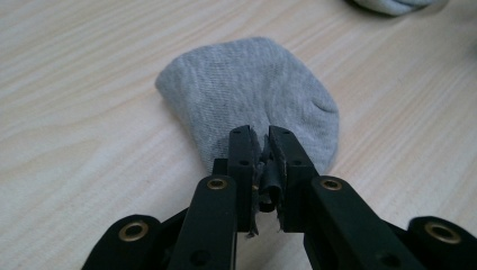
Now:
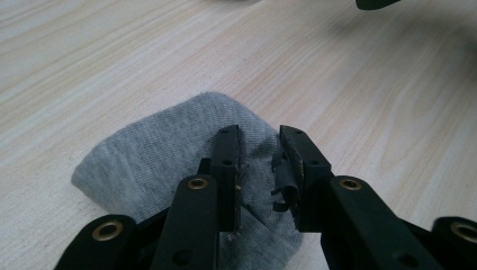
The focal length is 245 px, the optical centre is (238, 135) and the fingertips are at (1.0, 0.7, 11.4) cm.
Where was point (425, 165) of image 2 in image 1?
out of view
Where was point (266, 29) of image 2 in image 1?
[412, 50]
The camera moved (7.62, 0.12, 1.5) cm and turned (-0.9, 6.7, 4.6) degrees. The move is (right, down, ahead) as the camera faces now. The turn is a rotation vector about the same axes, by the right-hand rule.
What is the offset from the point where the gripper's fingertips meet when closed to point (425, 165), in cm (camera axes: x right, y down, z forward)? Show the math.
In image 1: out of view, so can't triangulate
Estimated depth ≈ 13.3 cm
Right of the camera ≈ 10.3 cm
Down from the camera ≈ 1.7 cm
Offset = (right, down, depth) - fingertips = (10.3, 1.7, 13.3) - (1.0, 0.7, 11.4) = (9.3, 1.0, 1.9) cm
Between the fingers? no
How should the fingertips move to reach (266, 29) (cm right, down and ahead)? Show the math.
In image 1: (412, 50)
Lens distortion: small
Without the rotation = (412, 50) rotated by (0.9, -6.7, -4.6) degrees = (366, 40)
Disparity in x = 366 - 266 = 100 px
Pixels from centre = 366 - 238 = 128 px
Depth = (focal length * move right - pixels from centre * move ahead) / disparity = (245 * 7.62 - 128 * 1.5) / 100 = (1866.9 - 192) / 100 = 1674.9 / 100 = 16.7 cm
Right of the camera = (x - centre x) * depth / focal length = (266 - 238) * 16.7 / 245 = 1.9 cm
Down from the camera = (y - centre y) * depth / focal length = (29 - 135) * 16.7 / 245 = -7.2 cm
Offset = (right, down, depth) - fingertips = (1.9, -7.2, 16.7) - (1.0, 0.7, 11.4) = (0.9, -7.9, 5.3) cm
Between the fingers? no
